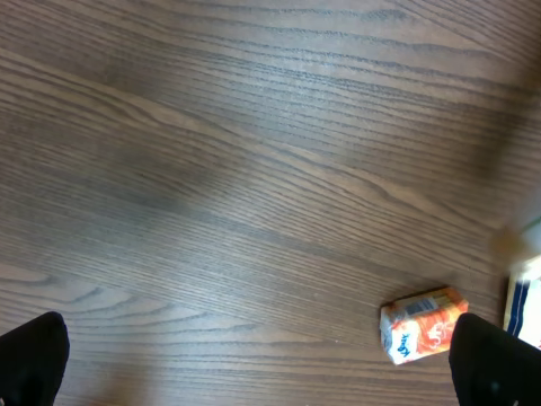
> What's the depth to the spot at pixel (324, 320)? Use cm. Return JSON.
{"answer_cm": 34.9}
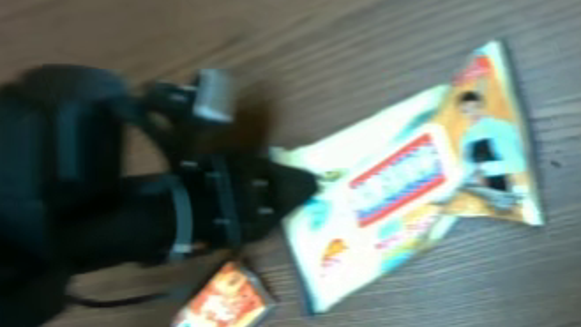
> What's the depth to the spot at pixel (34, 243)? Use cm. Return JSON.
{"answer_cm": 32.8}
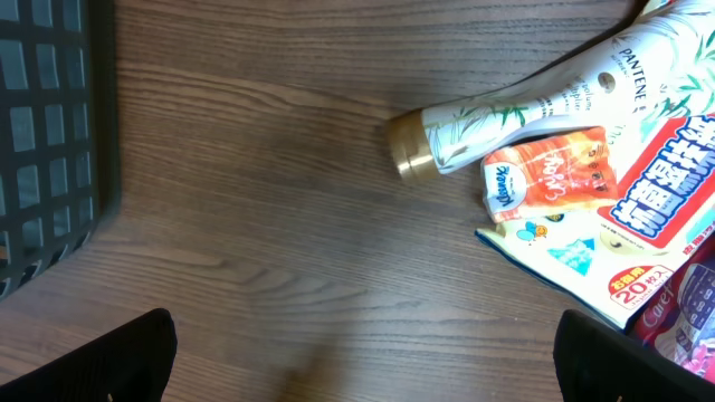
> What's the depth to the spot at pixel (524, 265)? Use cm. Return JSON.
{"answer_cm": 26.0}
